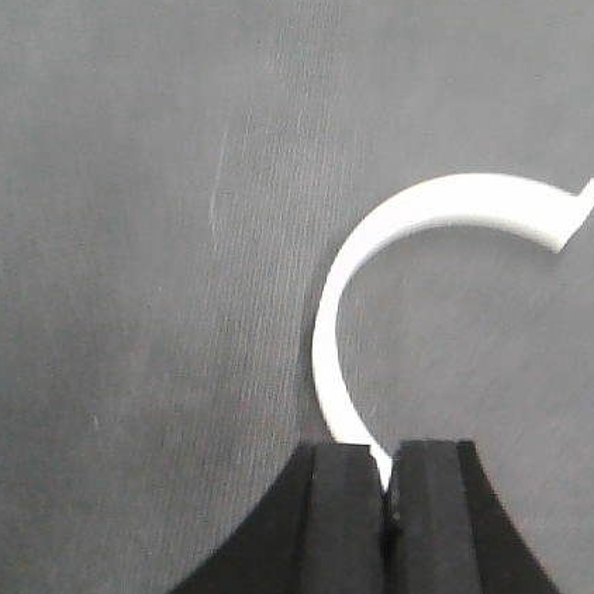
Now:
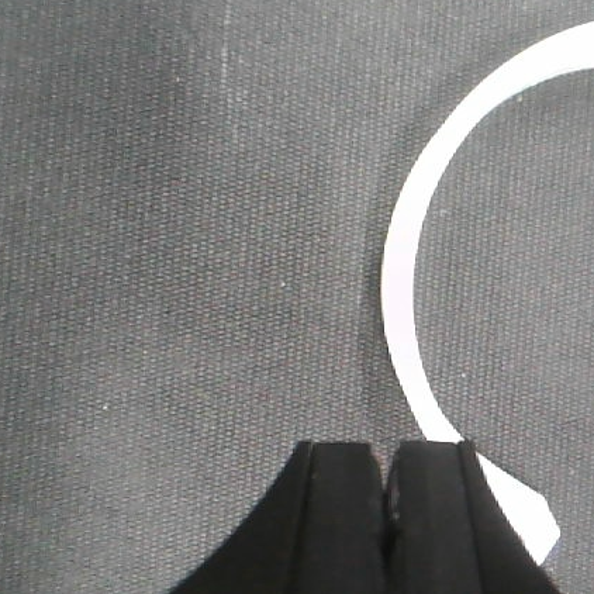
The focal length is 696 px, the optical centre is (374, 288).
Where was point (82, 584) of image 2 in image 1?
[55, 571]
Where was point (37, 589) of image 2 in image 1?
[15, 574]
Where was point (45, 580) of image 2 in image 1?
[24, 567]
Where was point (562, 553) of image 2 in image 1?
hidden
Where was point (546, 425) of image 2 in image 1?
hidden
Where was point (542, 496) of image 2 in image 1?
hidden
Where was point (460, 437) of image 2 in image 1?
hidden
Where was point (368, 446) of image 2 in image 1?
on the gripper
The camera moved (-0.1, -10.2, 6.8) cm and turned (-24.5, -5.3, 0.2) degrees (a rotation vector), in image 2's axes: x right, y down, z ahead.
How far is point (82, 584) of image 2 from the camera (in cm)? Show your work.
Same point in image 1: (55, 571)
Lens distortion: small
Without the rotation = (55, 571) rotated by (24.5, 5.3, -0.2) degrees = (150, 256)
Parallax in y = 256 - 584 = -328 px
Pixels from centre = 256 - 288 = -32 px
Depth = (focal length * move down - pixels from centre * move ahead) / parallax = (696 * (-10.2) - (-32) * 6.8) / (-328) = (-7099.2 - (-217.6)) / (-328) = -6881.6 / (-328) = 21.0 cm
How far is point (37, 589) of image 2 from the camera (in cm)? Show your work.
Same point in image 1: (15, 574)
Lens distortion: small
Without the rotation = (15, 574) rotated by (24.5, 5.3, -0.2) degrees = (116, 258)
Parallax in y = 258 - 589 = -331 px
Pixels from centre = 258 - 288 = -30 px
Depth = (focal length * move down - pixels from centre * move ahead) / parallax = (696 * (-10.2) - (-30) * 6.8) / (-331) = (-7099.2 - (-204)) / (-331) = -6895.2 / (-331) = 20.8 cm
